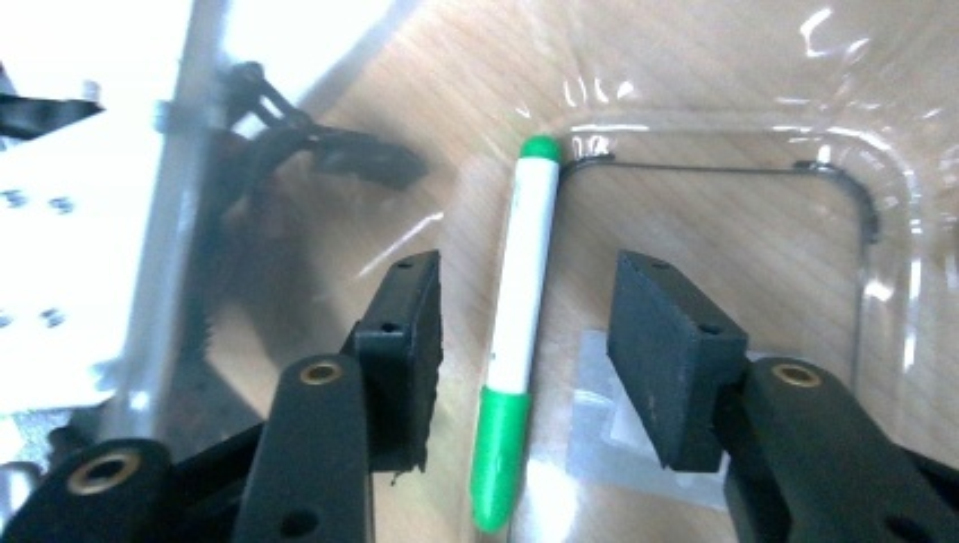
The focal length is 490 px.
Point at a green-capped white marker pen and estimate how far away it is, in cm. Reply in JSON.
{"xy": [505, 401], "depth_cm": 16.4}
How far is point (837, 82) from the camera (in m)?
0.159
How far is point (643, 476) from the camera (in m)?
0.167
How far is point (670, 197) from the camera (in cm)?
17.2
